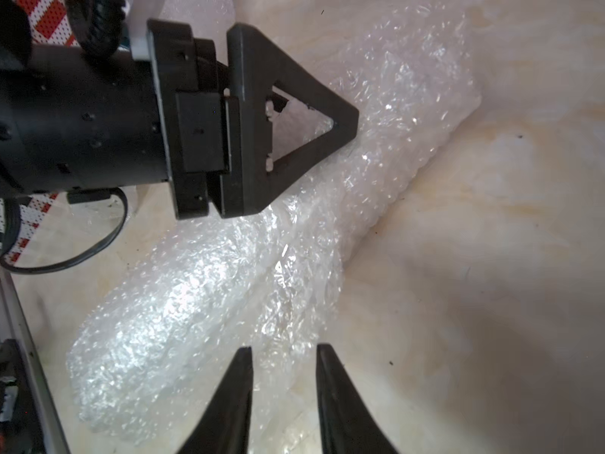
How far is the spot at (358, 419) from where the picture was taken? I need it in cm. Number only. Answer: 6.7
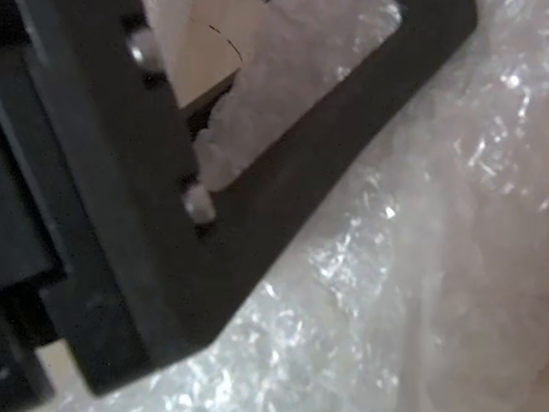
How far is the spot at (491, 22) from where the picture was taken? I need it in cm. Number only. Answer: 10.6
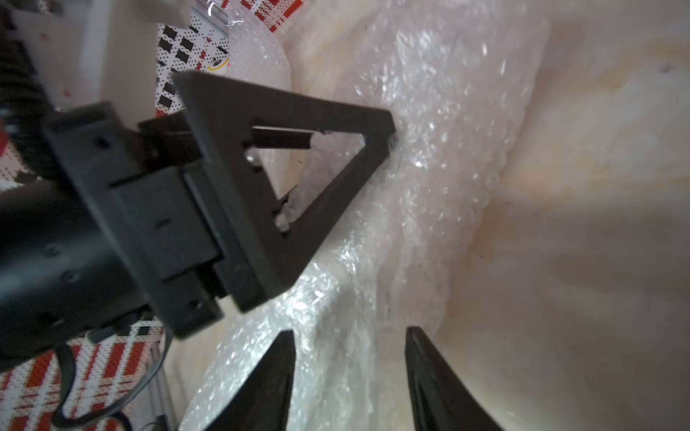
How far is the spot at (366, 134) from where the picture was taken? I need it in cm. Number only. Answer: 10.4
